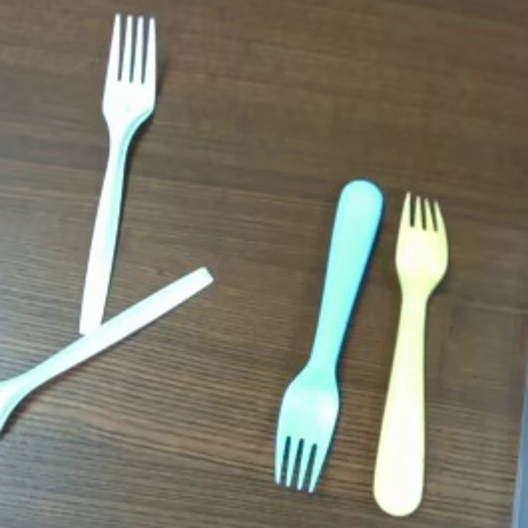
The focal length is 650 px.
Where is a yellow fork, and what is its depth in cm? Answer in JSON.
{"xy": [423, 234], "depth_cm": 32.4}
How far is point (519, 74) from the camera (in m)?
0.372
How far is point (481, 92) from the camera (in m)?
0.365
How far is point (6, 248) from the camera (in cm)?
31.2
